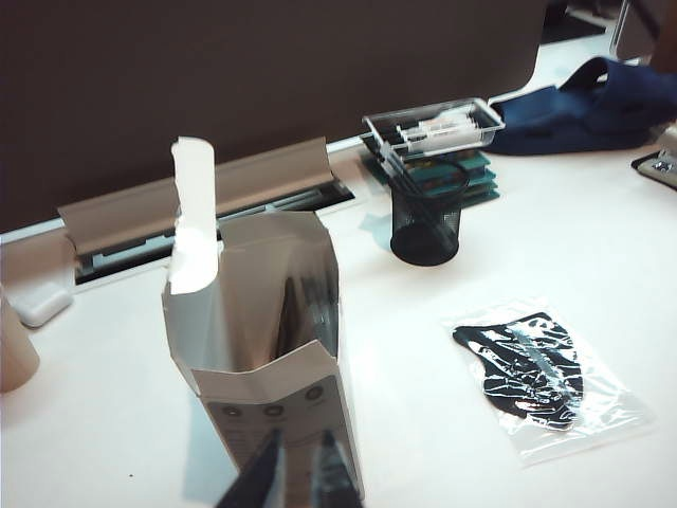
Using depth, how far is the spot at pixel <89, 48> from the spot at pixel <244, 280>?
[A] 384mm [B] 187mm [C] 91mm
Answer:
A
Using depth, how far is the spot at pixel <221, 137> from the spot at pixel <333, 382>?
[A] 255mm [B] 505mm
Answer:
B
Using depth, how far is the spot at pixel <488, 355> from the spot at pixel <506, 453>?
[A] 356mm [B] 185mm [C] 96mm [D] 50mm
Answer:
C
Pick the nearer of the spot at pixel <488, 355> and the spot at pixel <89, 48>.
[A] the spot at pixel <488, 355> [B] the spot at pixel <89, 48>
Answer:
A
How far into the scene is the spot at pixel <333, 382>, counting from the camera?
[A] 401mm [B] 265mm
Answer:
B
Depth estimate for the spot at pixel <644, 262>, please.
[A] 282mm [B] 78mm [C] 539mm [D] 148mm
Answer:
C
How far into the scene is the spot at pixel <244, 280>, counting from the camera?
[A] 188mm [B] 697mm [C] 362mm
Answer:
C
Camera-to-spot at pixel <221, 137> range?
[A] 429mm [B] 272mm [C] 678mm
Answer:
C
